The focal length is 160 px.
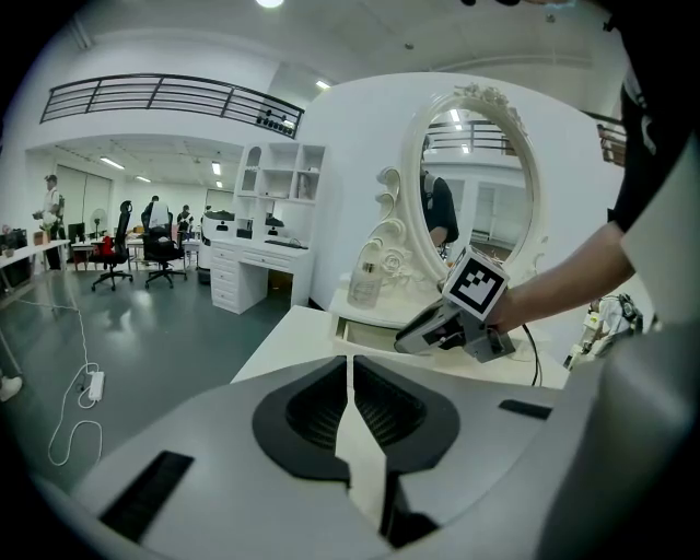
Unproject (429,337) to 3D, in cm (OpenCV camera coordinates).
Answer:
(12.0, 9.0, 22.5)

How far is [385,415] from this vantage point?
0.072 m

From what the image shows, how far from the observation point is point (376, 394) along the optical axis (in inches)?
3.09

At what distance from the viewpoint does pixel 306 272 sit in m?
1.717

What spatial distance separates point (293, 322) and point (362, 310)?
0.186 m

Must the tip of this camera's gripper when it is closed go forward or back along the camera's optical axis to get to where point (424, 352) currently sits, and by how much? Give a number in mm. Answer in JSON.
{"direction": "forward", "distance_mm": 132}

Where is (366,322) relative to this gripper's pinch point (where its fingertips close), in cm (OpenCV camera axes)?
(2.6, 3.1, 19.5)

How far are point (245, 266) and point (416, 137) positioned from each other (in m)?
1.715

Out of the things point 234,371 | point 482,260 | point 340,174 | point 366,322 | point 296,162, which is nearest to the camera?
point 482,260

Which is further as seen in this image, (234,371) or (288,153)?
(288,153)

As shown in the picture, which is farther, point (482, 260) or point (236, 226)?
point (236, 226)

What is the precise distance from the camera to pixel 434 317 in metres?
0.233

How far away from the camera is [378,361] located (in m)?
0.096

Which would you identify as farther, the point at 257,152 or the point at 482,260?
the point at 257,152

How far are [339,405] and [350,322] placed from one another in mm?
245

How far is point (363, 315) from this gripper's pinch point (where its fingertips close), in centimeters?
20.4

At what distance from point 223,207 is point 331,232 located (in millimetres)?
3243

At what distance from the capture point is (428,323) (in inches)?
9.27

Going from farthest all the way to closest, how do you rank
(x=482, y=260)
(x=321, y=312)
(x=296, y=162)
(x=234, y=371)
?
(x=296, y=162) > (x=234, y=371) > (x=321, y=312) > (x=482, y=260)

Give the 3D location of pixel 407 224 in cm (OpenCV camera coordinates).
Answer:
(14.1, -12.8, 37.7)

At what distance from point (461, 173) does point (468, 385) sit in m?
3.281

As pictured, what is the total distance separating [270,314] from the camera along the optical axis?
5.562 feet

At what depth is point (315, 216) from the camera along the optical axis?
1.643 m

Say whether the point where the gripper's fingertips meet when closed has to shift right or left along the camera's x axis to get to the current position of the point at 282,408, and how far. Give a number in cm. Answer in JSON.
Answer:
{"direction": "left", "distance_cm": 3.3}

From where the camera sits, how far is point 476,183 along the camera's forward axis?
6.622 ft

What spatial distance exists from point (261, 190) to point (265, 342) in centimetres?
185.6

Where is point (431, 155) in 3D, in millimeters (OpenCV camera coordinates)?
(1519, -2251, 2455)
